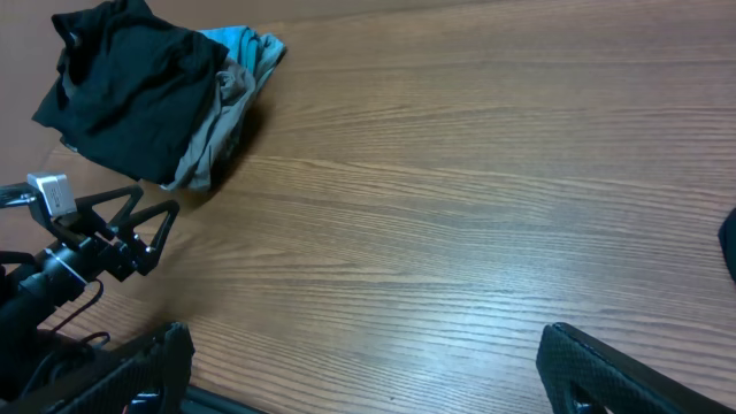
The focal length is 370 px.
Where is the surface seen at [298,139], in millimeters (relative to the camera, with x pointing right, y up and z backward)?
(-118, 117, -666)

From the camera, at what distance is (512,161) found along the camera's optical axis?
523mm

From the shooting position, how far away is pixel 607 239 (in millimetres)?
438

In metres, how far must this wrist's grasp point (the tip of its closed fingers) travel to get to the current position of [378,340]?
0.388

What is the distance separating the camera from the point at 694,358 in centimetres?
36.3

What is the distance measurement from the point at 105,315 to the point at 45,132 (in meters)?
0.573

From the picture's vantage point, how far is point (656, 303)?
1.291 ft

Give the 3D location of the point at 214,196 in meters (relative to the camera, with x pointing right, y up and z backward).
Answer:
(-0.265, 0.017, -0.659)

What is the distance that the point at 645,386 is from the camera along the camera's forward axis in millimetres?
61

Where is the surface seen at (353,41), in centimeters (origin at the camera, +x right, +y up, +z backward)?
(-2.2, 33.1, -75.4)

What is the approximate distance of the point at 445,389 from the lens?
0.413 metres

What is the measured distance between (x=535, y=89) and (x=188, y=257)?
613 mm

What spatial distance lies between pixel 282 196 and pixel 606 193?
463 millimetres

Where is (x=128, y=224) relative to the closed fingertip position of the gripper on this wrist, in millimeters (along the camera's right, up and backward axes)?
(-252, 14, -300)

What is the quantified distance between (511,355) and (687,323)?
17.7cm

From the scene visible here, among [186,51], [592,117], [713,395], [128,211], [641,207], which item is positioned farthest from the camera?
[186,51]

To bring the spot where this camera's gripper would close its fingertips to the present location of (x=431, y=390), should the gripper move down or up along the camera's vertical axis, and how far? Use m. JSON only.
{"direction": "down", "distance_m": 0.173}

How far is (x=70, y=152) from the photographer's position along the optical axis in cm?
86.6

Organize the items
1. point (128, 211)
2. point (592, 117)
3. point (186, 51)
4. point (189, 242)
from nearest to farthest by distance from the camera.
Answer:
point (128, 211), point (592, 117), point (186, 51), point (189, 242)

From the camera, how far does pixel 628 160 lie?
0.476m

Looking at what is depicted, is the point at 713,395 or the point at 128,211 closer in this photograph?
the point at 713,395

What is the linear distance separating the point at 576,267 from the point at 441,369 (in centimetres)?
19.8

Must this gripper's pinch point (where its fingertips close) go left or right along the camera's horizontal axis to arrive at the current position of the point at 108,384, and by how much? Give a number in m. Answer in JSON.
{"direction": "left", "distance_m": 0.045}

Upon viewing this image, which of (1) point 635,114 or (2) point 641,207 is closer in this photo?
(2) point 641,207

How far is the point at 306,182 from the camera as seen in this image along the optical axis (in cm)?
61.3

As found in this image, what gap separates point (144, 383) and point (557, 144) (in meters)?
0.554

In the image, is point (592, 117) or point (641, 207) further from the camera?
point (592, 117)
